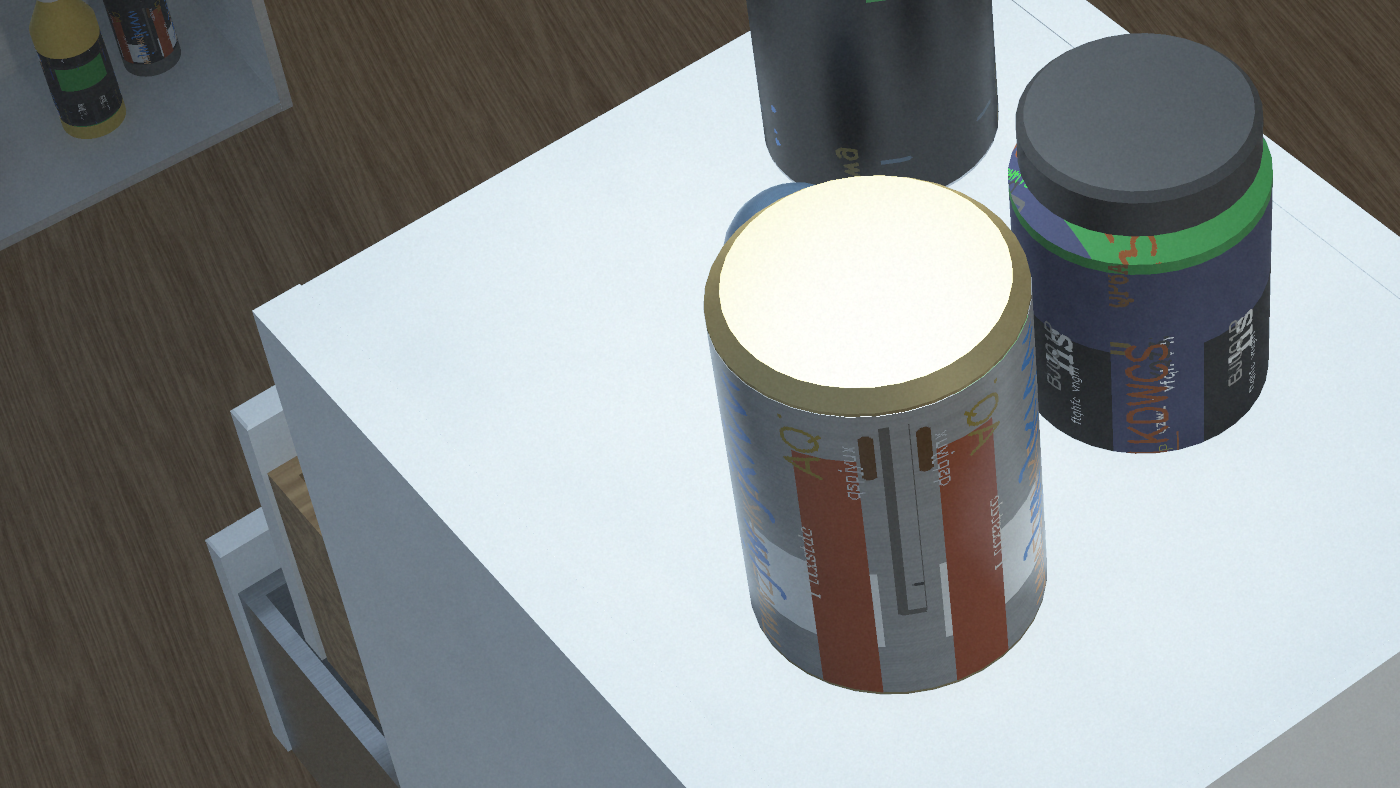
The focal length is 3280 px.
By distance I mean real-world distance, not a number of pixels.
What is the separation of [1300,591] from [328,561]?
41.4 centimetres

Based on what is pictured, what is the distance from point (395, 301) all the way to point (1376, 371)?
0.870ft

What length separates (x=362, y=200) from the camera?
2.86 m

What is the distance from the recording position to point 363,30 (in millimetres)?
3008

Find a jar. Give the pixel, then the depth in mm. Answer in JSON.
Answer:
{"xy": [1145, 240], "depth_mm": 776}

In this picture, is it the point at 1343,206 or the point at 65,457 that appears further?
the point at 65,457

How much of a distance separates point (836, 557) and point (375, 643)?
275 mm

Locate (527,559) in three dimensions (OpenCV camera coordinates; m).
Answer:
(-0.044, 0.042, 0.834)

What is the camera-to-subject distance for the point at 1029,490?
2.508ft

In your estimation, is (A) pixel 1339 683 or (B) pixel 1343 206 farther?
(B) pixel 1343 206

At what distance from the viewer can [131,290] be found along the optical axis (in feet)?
9.23

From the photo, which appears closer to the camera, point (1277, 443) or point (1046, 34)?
point (1277, 443)

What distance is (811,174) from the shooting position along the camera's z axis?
2.952 feet

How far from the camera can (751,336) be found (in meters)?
0.73

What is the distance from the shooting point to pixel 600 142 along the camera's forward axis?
935mm

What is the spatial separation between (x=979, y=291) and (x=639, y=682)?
14.3 cm

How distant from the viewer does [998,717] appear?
0.79m

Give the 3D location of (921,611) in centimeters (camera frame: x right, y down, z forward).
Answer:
(5.2, 5.1, 76.5)
